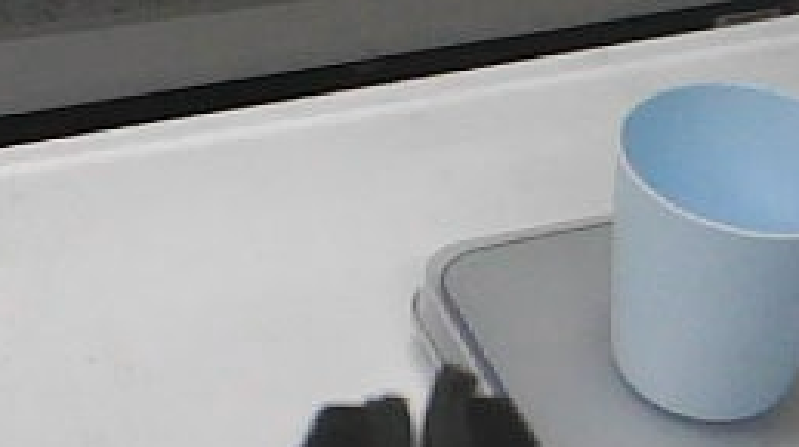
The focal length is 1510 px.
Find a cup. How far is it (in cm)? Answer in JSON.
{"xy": [751, 189], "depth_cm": 45.9}
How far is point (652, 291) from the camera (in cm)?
43.3
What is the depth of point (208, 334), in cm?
53.1
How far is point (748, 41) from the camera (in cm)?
72.1
